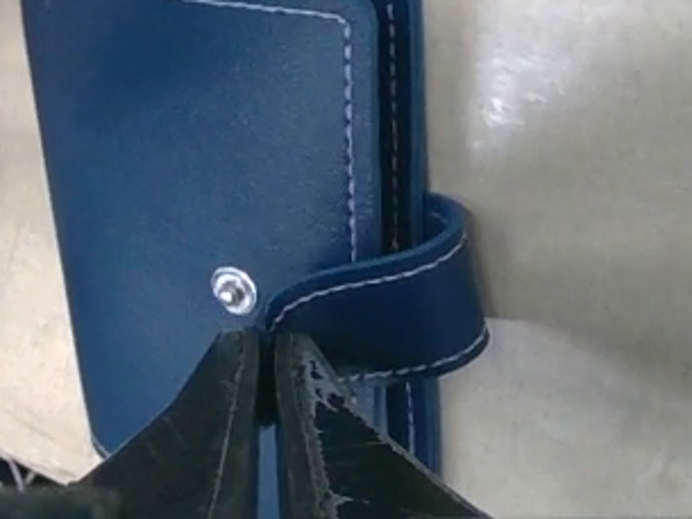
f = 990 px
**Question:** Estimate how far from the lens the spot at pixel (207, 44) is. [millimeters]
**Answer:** 145 millimeters

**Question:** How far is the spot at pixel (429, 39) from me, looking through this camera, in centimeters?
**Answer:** 14.6 centimeters

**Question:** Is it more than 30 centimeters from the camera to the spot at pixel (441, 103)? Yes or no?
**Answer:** no

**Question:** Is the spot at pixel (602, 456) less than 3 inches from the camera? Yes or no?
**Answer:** no

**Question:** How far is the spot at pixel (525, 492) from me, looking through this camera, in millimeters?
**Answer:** 174 millimeters

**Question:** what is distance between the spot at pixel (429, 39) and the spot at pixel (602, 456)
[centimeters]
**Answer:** 7.2 centimeters

